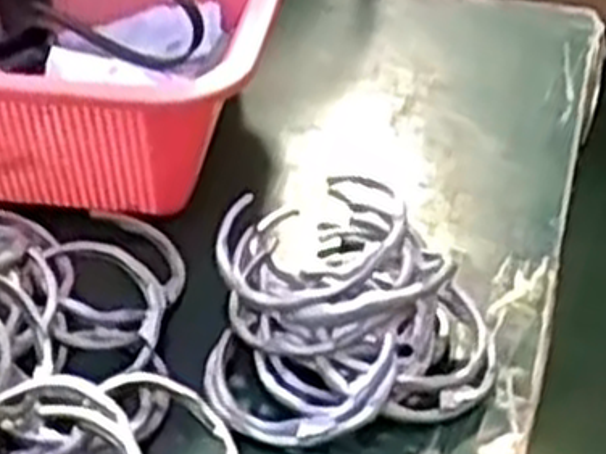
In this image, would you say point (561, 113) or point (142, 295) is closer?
point (142, 295)

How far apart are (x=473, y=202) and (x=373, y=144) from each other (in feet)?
0.18

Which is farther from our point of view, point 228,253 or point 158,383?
point 228,253

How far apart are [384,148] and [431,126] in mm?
26

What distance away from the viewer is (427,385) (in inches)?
16.61

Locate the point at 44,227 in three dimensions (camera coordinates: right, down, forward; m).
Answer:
(-0.104, 0.000, 0.476)

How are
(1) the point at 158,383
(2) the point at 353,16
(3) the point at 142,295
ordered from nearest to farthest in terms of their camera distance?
1. (1) the point at 158,383
2. (3) the point at 142,295
3. (2) the point at 353,16

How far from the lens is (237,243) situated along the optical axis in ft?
1.49

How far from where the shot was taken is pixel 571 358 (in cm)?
152.9

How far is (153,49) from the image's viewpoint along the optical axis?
0.60 meters

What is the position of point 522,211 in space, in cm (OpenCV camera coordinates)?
(9.4, -0.6, 53.1)

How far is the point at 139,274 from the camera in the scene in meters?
0.45

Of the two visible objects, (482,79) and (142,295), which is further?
(482,79)

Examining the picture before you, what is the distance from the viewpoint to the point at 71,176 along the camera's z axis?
494 mm

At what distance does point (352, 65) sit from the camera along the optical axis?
63.3 centimetres

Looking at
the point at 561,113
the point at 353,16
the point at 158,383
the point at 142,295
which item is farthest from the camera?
the point at 353,16

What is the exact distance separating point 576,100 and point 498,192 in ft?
0.27

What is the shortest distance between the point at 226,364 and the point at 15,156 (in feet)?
0.43

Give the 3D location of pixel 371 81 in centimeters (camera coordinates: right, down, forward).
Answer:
(3.4, -7.4, 61.6)

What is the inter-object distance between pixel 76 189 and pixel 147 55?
11.3cm

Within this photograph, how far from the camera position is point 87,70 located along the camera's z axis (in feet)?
1.83

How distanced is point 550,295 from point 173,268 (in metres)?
0.15

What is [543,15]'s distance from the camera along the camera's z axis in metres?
0.67
